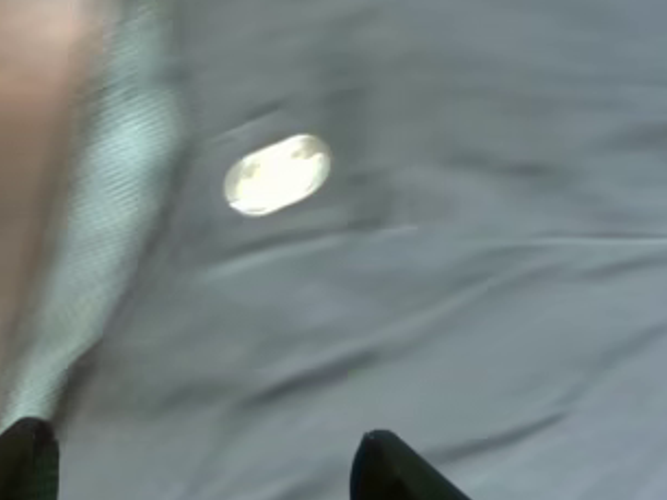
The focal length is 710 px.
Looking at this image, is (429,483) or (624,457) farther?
(624,457)

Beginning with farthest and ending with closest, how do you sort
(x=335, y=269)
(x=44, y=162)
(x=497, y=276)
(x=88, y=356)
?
(x=497, y=276), (x=335, y=269), (x=88, y=356), (x=44, y=162)

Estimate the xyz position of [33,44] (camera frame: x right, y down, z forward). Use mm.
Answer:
(-59, -41, 132)

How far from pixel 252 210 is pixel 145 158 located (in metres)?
0.030

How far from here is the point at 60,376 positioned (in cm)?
16.6

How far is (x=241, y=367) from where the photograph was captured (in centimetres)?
18.9

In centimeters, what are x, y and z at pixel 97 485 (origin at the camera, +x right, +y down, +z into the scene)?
(-6.2, 6.3, 18.4)

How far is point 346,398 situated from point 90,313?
8.1 centimetres

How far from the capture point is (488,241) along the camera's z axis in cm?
20.8

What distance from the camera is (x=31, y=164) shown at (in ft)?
0.465

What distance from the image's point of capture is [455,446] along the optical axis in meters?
0.239

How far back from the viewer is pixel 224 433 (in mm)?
196

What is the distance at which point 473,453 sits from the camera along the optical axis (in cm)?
24.5

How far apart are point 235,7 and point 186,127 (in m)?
0.028

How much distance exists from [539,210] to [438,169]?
0.126 ft

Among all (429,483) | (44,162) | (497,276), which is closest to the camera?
(429,483)

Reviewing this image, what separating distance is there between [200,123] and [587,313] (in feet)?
0.474

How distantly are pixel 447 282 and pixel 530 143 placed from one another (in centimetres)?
4.4

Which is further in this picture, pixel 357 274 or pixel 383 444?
pixel 357 274

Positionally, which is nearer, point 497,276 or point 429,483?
point 429,483

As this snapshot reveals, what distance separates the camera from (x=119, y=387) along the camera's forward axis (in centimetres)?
17.5

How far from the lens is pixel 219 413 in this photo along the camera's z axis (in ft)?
0.630

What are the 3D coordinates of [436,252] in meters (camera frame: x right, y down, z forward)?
(0.027, 0.000, 0.201)
